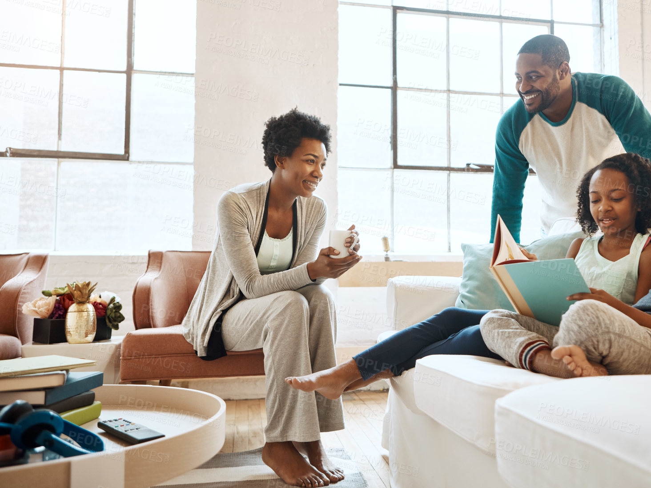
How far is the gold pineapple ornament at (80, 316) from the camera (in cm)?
224.4
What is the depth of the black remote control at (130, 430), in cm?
95.3
